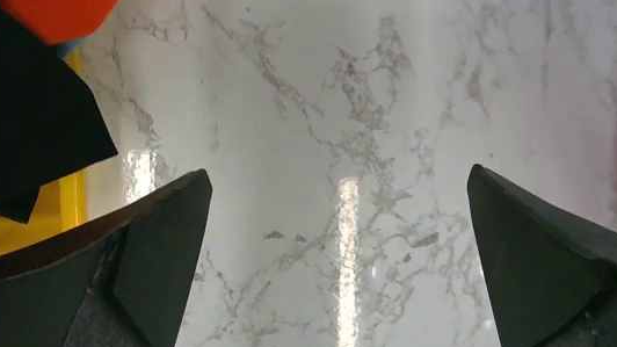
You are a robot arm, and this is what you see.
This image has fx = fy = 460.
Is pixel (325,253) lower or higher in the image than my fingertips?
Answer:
lower
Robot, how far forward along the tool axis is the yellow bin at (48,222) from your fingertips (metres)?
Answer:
0.054
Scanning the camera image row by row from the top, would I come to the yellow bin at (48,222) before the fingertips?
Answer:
no
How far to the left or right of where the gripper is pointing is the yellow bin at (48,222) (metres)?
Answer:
0.187 to the left
